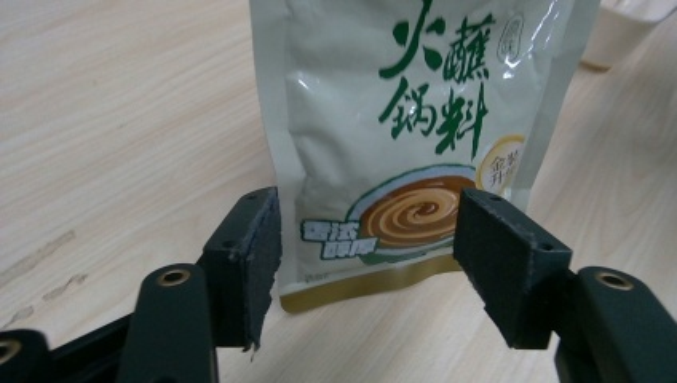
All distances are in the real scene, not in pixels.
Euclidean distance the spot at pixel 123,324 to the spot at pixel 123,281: 13 cm.
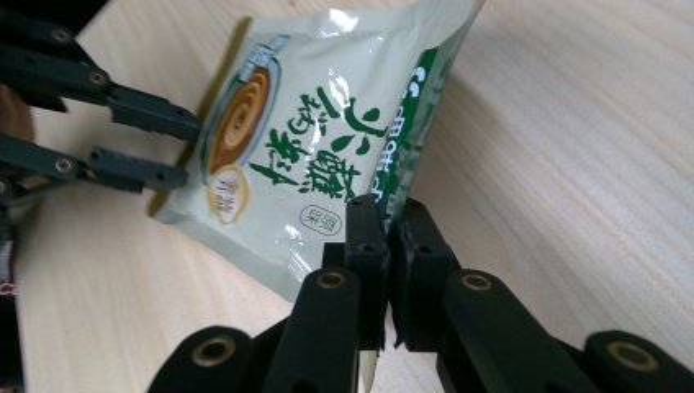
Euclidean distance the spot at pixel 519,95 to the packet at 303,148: 9 cm.
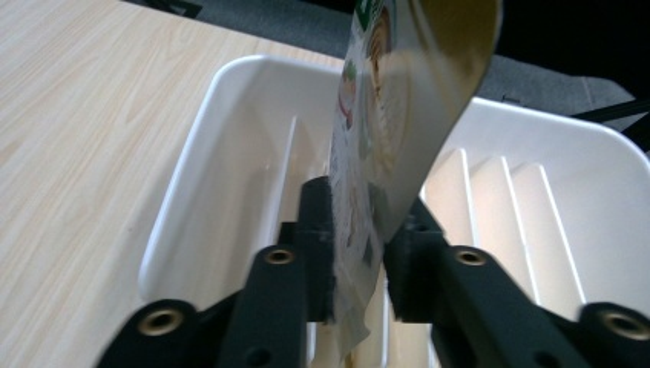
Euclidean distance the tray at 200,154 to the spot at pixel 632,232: 23 cm.
